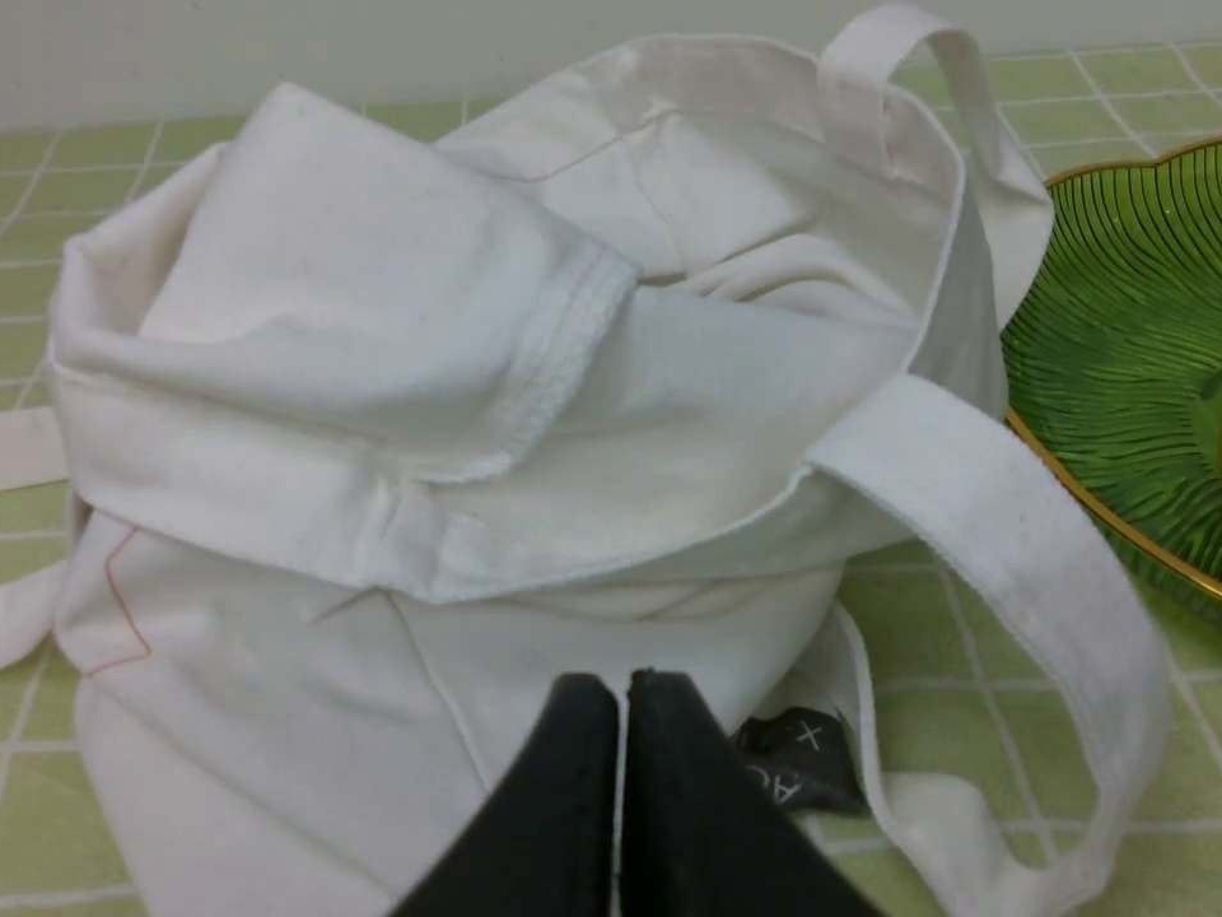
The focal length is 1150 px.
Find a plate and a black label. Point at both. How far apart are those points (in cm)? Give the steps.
Plate: pixel (1127, 317), depth ~ 37.6 cm
Black label: pixel (794, 766), depth ~ 25.0 cm
Offset in the image plane ~ 17.3 cm
Depth offset = 37.6 - 25.0 = 12.6 cm
Total distance = sqrt(offset in the image plane**2 + depth offset**2) = sqrt(17.3**2 + 12.6**2) = 21.4 cm
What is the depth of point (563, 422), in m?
0.200
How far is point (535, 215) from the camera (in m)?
0.199
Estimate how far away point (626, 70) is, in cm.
32.3
